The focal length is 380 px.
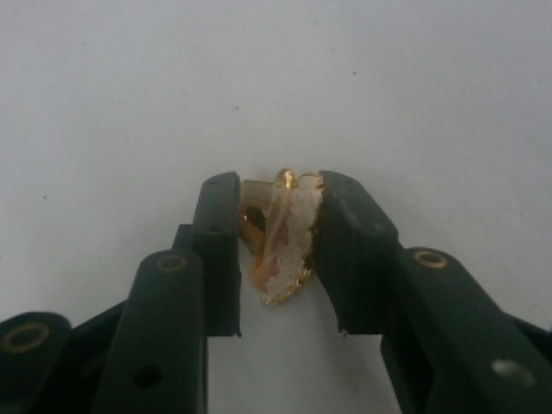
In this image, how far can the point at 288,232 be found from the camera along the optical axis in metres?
0.09

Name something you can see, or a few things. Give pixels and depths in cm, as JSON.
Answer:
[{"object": "small gold-rimmed translucent trinket", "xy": [280, 235], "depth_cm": 9.0}]

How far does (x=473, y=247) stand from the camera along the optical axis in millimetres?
107

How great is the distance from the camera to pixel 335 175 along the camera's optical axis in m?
0.11

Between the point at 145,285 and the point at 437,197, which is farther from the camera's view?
the point at 437,197

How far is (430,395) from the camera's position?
60 millimetres

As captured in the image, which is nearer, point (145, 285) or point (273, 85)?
point (145, 285)

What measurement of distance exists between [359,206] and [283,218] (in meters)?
0.02

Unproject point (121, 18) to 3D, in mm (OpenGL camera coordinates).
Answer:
(-53, 65, -124)

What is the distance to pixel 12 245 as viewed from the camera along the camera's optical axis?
113 millimetres

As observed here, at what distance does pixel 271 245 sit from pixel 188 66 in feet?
0.22

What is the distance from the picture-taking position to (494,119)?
0.11m

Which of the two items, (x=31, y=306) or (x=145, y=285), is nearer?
(x=145, y=285)

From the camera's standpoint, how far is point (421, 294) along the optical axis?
0.06m

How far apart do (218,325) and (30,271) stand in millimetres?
75

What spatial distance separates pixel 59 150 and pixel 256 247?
0.08 metres

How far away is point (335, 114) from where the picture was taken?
116 millimetres

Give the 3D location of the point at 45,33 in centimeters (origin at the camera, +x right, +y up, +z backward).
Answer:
(-8.0, 6.1, -12.5)
